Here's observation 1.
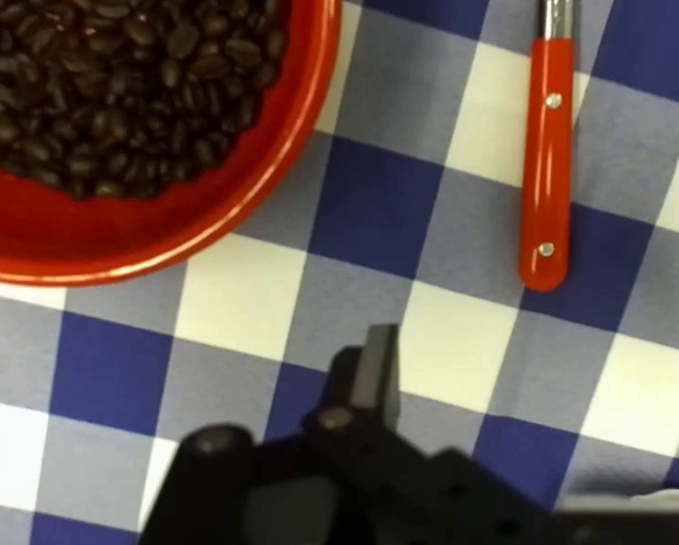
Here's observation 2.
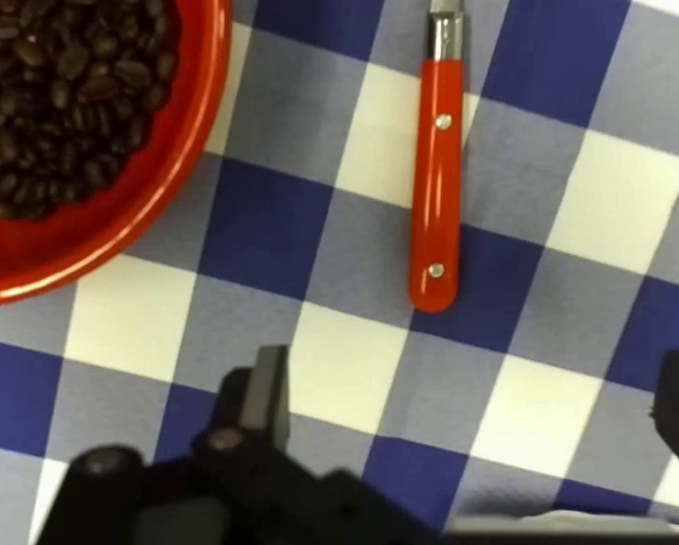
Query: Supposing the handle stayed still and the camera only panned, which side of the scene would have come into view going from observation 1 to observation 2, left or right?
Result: right
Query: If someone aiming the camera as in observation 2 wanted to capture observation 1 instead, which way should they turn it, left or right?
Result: left
